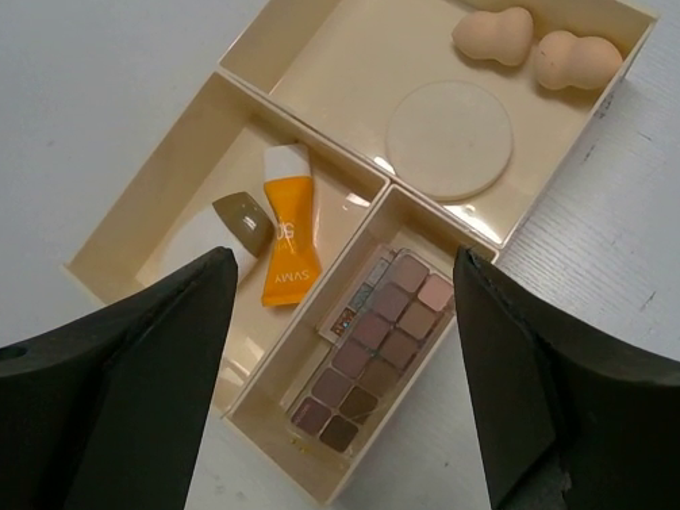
Operator: Is the gripper going to be short of the long brown-pink palette even after moving 3 centimetres in the direction it points?
Robot: Yep
Operator: Is the long brown-pink palette leftward or rightward of the gripper?
Robot: Right
